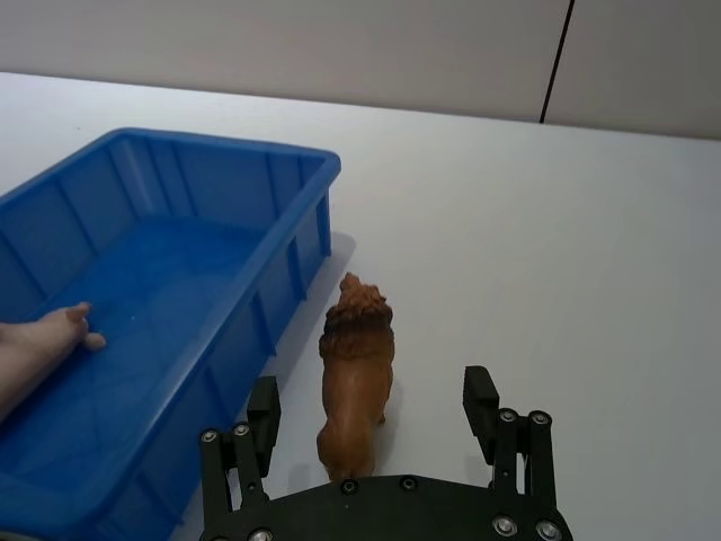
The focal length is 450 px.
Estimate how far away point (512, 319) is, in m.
0.278
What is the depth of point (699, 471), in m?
0.206
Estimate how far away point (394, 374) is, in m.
0.250
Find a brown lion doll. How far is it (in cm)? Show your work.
Position in the image: (356, 366)
Endpoints: (323, 376), (392, 378)
Apparent span = sqrt((392 - 323)^2 + (378 - 376)^2) = 69 px
Actual span ≈ 3.1 cm
Depth = focal length * actual span / apparent span = 450 * 3.1 / 69 = 20.2 cm
